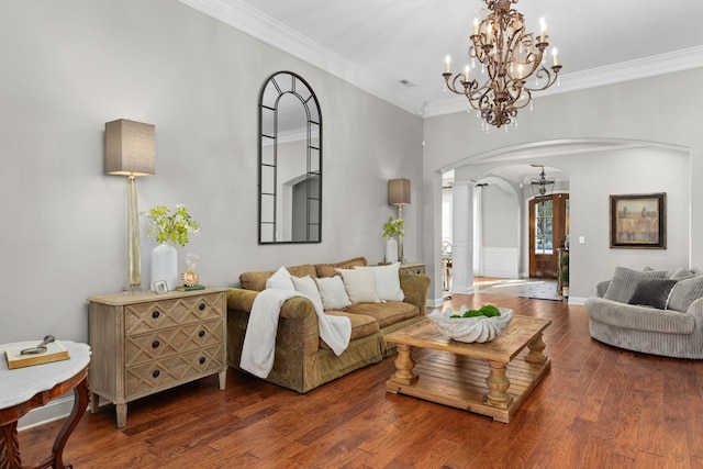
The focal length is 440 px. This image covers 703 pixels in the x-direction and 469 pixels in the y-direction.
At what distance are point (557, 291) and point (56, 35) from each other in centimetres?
868

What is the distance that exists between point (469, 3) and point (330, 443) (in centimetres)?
374

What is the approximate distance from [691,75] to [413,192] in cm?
362

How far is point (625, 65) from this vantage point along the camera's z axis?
5273 mm

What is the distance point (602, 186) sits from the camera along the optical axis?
730 cm

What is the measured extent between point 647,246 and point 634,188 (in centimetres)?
95

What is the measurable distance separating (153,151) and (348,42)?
103 inches

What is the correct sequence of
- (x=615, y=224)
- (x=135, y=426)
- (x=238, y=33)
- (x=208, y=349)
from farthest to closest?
(x=615, y=224) > (x=238, y=33) > (x=208, y=349) > (x=135, y=426)

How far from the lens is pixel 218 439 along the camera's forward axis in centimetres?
256

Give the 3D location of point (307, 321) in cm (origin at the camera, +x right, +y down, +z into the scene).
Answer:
(-33, 64, 321)

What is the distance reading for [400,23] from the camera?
14.1 ft

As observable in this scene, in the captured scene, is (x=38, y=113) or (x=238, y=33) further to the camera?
(x=238, y=33)

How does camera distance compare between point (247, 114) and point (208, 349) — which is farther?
point (247, 114)

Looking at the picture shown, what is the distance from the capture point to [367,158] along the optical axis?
5750mm

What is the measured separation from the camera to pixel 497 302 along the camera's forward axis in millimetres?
7734

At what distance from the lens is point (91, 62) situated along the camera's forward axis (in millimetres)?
3031

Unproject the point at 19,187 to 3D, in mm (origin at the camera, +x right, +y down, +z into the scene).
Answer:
(-2051, -292, 2697)

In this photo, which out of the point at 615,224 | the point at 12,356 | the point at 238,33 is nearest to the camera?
the point at 12,356

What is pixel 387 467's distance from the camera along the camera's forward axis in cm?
227

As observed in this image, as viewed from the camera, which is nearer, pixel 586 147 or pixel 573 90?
pixel 573 90

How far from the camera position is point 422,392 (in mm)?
3162

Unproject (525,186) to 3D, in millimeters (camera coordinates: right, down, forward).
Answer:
(4697, -1304, 11789)

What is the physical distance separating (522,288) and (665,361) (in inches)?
221
